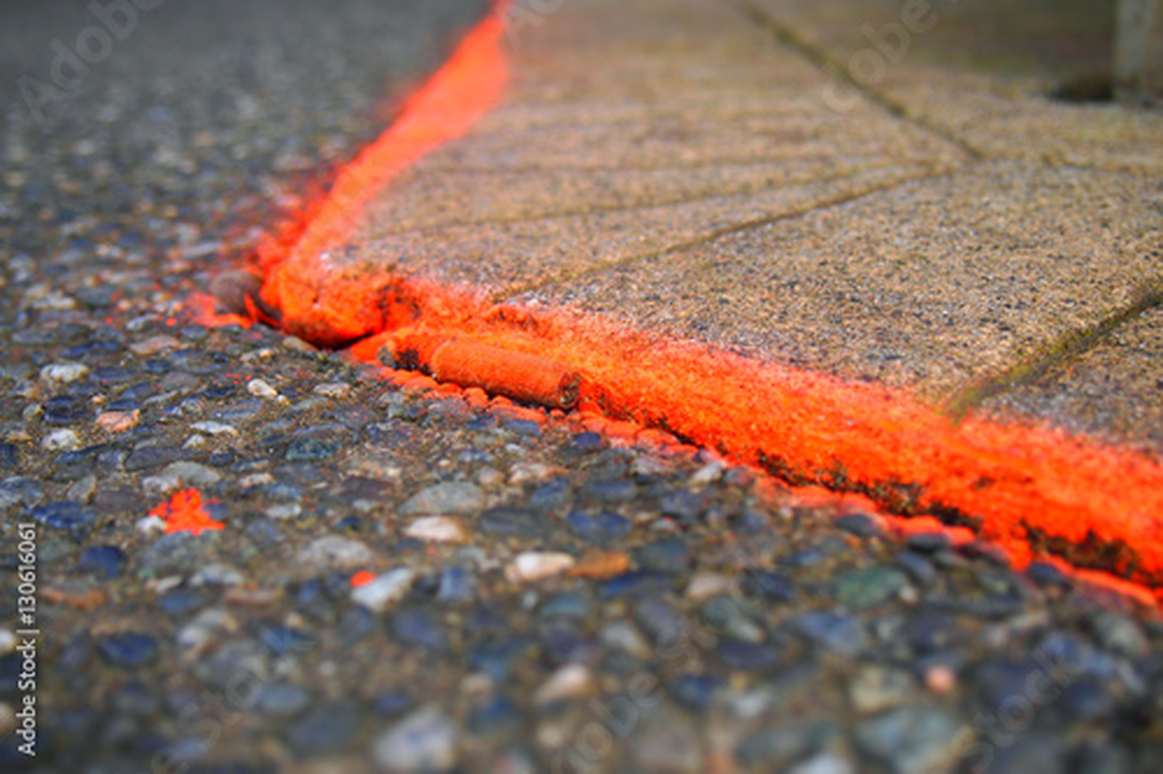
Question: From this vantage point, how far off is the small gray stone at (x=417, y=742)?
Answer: 0.172 meters.

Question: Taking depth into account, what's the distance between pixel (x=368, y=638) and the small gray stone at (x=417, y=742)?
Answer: 0.020 meters.

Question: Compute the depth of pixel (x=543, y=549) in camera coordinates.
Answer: 0.201 meters.

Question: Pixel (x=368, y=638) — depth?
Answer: 0.187 meters.

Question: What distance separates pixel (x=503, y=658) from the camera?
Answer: 0.183 meters.

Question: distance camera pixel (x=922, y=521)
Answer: 0.205 meters.

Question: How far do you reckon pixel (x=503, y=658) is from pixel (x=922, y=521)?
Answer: 0.067 meters.

